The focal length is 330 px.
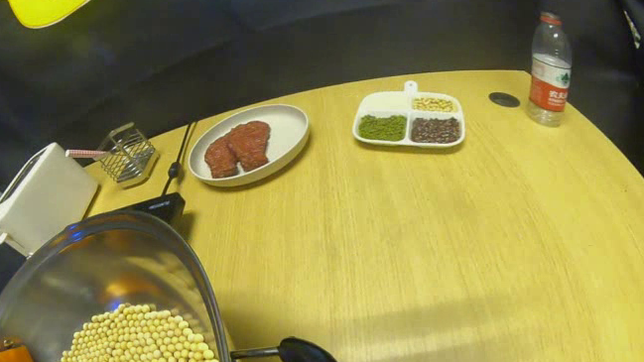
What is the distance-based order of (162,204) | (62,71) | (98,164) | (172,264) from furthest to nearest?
(98,164)
(62,71)
(162,204)
(172,264)

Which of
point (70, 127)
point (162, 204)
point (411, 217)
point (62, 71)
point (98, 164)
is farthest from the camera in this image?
point (98, 164)

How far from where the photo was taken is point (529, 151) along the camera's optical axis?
14.61 inches

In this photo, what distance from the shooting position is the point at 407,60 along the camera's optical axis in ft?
1.941

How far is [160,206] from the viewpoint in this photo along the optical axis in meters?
0.369

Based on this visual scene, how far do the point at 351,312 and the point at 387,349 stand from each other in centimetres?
5.1

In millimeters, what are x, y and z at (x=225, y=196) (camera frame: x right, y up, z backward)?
(-135, -22, -434)

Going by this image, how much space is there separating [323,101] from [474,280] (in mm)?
446

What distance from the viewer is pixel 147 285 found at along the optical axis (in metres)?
0.176

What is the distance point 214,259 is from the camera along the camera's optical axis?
1.139ft

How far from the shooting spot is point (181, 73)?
0.590 meters

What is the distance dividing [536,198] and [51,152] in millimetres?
773

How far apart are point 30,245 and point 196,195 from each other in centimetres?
34.1

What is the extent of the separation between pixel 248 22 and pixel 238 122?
232mm

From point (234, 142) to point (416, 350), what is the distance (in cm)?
41.1

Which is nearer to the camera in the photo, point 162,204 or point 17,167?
point 162,204

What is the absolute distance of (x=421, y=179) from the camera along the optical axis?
370 mm

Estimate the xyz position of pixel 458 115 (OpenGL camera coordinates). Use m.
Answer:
(0.200, 0.119, -0.434)

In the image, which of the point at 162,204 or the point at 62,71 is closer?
the point at 162,204

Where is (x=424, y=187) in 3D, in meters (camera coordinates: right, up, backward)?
(0.118, -0.005, -0.357)

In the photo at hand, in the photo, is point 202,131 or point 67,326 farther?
point 202,131

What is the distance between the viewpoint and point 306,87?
2.090ft

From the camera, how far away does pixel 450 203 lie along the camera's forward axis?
1.084 feet
